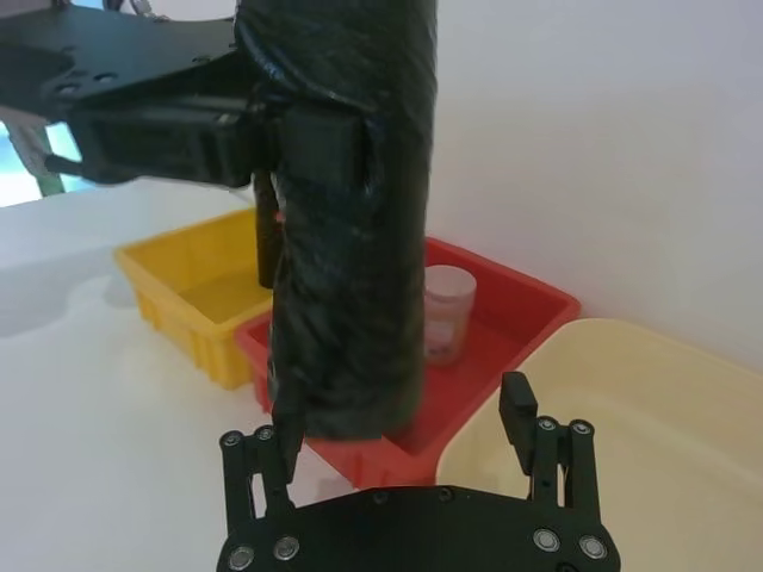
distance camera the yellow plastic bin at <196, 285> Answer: 50.7 cm
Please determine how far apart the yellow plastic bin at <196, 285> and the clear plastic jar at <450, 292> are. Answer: 28.6 cm
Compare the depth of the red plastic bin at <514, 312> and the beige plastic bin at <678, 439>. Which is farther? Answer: The red plastic bin
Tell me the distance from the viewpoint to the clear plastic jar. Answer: 38.4 cm
